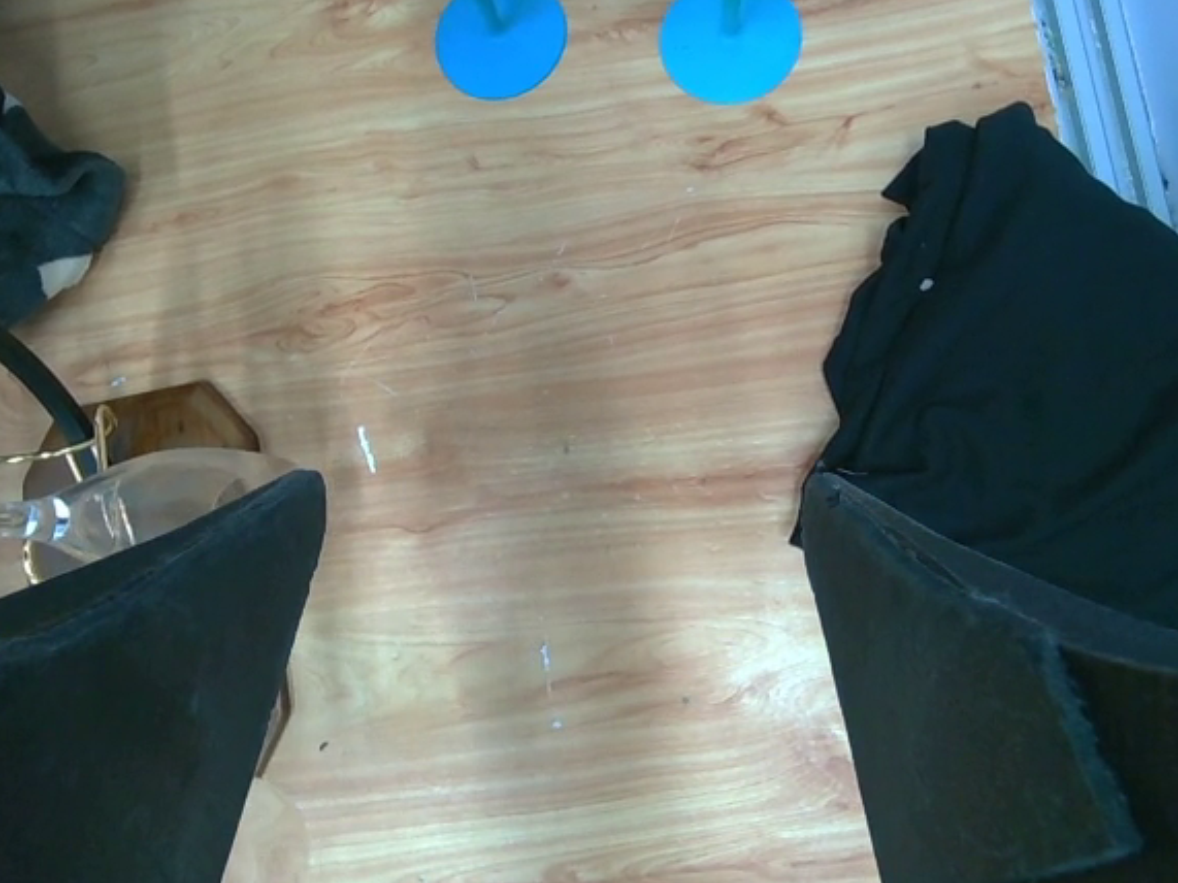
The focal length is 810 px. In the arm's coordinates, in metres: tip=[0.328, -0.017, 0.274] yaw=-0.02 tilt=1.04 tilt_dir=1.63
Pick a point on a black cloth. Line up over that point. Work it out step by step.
Black cloth: at (1042, 368)
Going straight down, the gripper lands at: (649, 515)
Offset right in the picture ≈ 0.175 m
Offset up in the picture ≈ 0.062 m
Picture right, in the arm's axes = (cos(yaw), sin(yaw)) = (cos(-0.02), sin(-0.02)) = (1.000, -0.020)
Picture up, in the arm's axes = (-sin(yaw), cos(yaw)) = (0.020, 1.000)
Move = offset right × picture right + offset up × picture up = 0.175 × (1.000, -0.020) + 0.062 × (0.020, 1.000) = (0.176, 0.058) m
New position = tip + move = (0.328, -0.017) + (0.176, 0.058) = (0.504, 0.041) m
Distance to move = √(0.176² + 0.058²) = 0.185 m
Lined up to begin with (within 0.02 m)? 0.185 ≥ 0.02, so no
